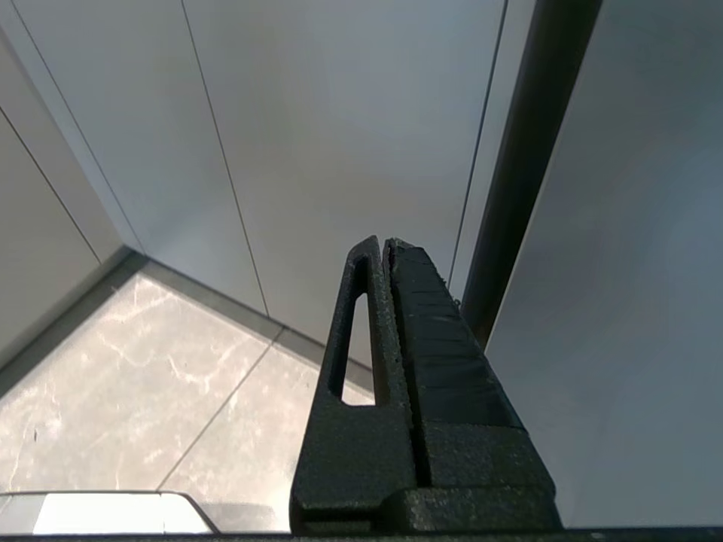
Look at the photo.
Prompt: Point 236,491 or point 48,62, farther from camera? Answer in a sentence.
Response: That's point 236,491.

Prompt: The tiled floor seen at 113,391 or point 285,240, farther from camera? Answer in a sentence.
Response: That's the tiled floor seen at 113,391.

Prompt: Give me the depth of point 259,184. Roughly is fine. Answer in a sentence.
Response: That's 61 centimeters.

Prompt: Tell me if point 135,115 is beyond 120 centimeters from the camera.
Response: no

